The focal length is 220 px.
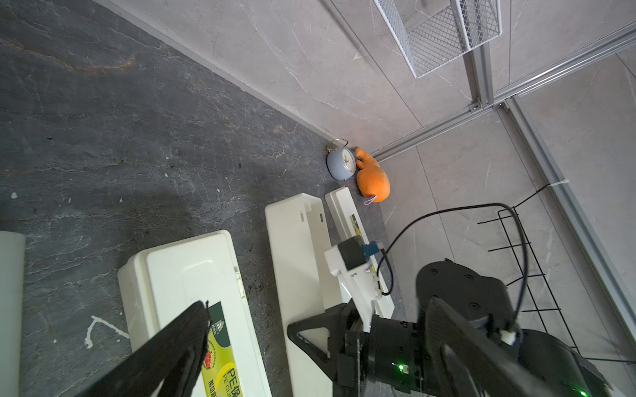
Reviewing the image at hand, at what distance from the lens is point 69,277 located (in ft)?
0.674

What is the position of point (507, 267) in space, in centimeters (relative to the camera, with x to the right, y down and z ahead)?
(53.7, 20.6, 62.7)

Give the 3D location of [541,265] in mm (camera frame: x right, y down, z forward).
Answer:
(591, 186, 584)

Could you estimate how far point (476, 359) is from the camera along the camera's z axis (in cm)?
6.7

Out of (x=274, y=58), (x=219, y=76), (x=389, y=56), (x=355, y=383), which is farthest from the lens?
(x=389, y=56)

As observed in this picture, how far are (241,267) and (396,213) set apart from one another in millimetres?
669

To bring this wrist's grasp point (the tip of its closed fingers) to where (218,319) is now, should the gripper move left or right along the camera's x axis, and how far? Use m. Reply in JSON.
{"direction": "left", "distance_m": 0.093}

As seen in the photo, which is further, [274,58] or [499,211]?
[499,211]

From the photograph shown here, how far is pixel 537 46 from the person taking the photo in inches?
21.70

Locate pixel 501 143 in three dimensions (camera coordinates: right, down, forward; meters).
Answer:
(0.569, -0.133, 0.685)

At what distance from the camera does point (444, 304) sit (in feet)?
0.285

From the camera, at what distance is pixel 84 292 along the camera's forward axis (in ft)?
0.688

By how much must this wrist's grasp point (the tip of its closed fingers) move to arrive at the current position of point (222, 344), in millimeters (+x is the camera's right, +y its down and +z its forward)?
(-87, 84, 109)

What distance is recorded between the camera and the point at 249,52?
0.437 m

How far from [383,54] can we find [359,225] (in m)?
0.389

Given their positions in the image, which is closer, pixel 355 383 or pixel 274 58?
pixel 355 383

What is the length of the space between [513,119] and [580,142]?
154 millimetres

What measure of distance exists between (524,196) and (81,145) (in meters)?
0.933

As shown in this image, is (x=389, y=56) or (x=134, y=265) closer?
(x=134, y=265)

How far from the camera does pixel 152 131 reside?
30.2 centimetres

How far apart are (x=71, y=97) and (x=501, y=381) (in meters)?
0.402

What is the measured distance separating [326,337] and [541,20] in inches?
29.04

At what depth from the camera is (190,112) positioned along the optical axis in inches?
13.97

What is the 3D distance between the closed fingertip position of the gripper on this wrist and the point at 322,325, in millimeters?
180

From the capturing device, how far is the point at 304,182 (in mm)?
527

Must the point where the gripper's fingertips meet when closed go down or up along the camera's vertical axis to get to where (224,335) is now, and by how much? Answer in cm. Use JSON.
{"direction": "down", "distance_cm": 7.8}

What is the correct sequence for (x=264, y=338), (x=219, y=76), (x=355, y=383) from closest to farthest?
(x=355, y=383), (x=264, y=338), (x=219, y=76)
